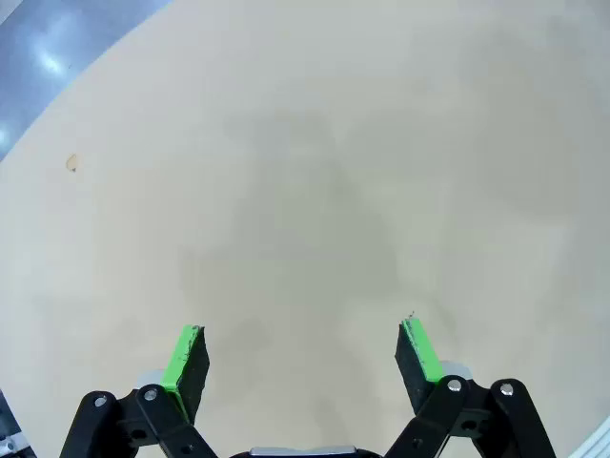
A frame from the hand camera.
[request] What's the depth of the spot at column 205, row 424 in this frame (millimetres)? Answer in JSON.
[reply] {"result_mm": 238}
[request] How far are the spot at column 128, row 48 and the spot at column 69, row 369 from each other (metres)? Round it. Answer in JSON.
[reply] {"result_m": 0.33}
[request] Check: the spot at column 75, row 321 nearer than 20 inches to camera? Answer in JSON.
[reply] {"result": true}
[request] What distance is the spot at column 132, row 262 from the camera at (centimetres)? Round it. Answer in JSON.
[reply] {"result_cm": 26}
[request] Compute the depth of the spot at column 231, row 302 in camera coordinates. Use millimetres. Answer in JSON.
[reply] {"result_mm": 247}
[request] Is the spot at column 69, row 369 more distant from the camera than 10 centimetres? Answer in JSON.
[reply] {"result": true}
